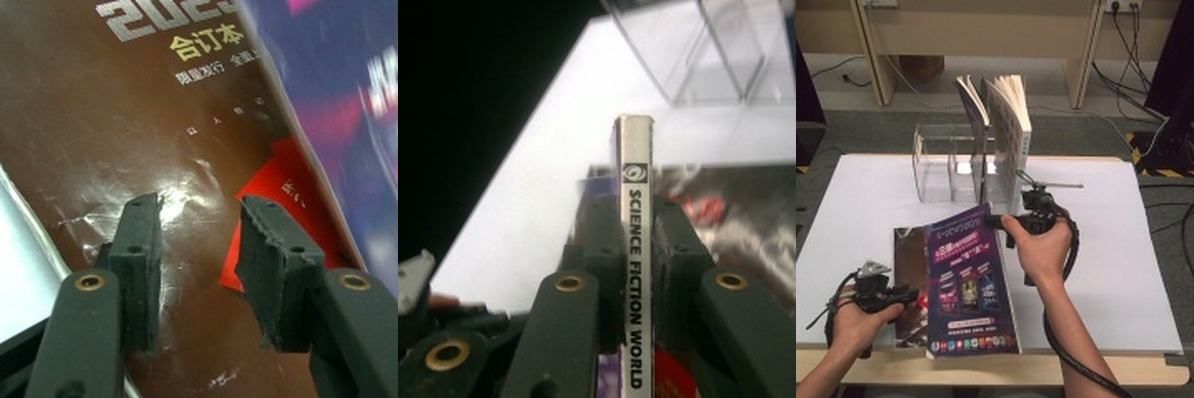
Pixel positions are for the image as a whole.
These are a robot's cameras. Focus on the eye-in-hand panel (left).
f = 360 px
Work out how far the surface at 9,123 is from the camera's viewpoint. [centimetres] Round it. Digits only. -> 11
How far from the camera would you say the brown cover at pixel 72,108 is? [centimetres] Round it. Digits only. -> 12
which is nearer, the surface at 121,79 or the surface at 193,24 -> surface at 121,79
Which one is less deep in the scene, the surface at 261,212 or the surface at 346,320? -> surface at 346,320
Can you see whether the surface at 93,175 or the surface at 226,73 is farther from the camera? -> surface at 226,73
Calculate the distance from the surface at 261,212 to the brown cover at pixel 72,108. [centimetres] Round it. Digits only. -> 8
